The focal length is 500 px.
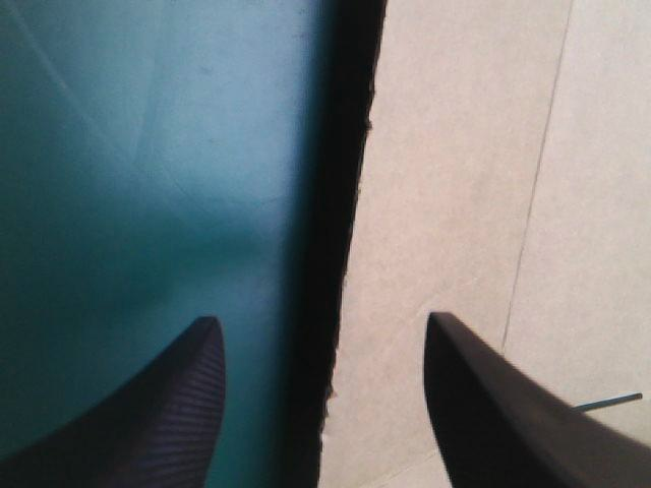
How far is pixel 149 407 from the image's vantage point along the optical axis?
0.08m

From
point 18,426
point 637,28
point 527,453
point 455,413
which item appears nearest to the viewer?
point 527,453

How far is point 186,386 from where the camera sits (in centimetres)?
9.0

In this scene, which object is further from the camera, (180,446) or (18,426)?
(18,426)

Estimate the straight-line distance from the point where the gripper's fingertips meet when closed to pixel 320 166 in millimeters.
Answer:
72

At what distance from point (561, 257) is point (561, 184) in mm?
38

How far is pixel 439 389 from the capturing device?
10.7cm

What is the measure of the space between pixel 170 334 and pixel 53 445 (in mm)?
93

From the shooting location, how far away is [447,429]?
0.339ft

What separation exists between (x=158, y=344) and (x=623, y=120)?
0.24 meters

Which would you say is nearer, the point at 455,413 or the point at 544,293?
the point at 455,413

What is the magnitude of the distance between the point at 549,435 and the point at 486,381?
0.02m

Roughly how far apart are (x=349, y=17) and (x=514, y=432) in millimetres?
137

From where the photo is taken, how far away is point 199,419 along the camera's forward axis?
0.10 meters

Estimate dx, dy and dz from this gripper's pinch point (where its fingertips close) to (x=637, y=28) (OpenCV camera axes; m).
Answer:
(0.152, -0.124, 0.127)

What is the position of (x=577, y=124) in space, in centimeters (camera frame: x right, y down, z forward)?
(12.2, -4.5, 24.1)

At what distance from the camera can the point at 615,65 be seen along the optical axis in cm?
24.5

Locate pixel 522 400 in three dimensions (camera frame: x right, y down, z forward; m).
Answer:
(0.032, 0.028, 0.080)

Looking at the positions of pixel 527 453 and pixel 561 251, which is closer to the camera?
pixel 527 453

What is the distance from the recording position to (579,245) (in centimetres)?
26.3

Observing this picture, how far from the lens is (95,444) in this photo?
6.8 centimetres

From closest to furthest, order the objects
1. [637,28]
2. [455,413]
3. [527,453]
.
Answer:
[527,453] < [455,413] < [637,28]

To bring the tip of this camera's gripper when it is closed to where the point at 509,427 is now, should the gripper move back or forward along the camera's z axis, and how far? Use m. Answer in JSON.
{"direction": "back", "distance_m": 0.047}

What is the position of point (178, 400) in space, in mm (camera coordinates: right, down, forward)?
(-24, 31, 85)

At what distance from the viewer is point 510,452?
0.07m

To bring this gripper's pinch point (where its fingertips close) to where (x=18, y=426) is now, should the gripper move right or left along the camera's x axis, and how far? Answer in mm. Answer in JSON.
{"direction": "left", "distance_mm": 87}
